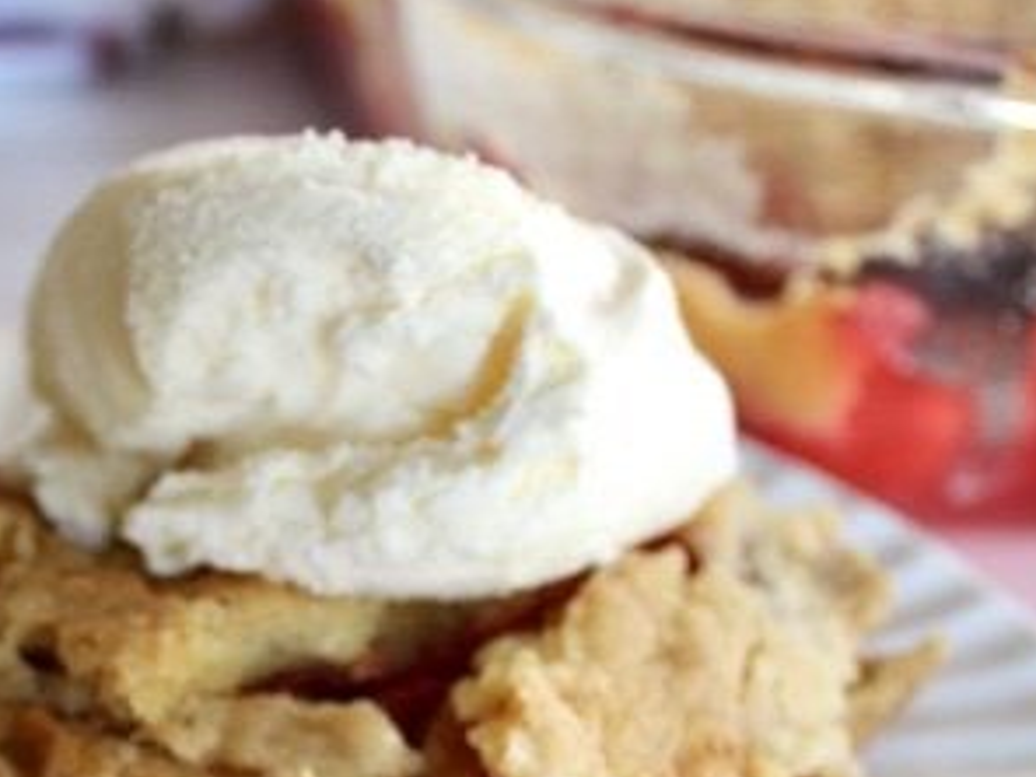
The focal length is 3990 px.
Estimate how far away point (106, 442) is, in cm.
33.6
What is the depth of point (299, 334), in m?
0.326
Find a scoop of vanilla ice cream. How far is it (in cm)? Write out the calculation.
Location: (365, 372)
Endpoints: (36, 330), (729, 421)
Size in the image = √((729 - 36)² + (421 - 330)²) = 699 px
Real size ≈ 5.7 cm
Distance from the camera = focal length × real size / size in the image = 3990 × 5.7 / 699 = 32.5 cm
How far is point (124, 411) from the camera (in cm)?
33.2
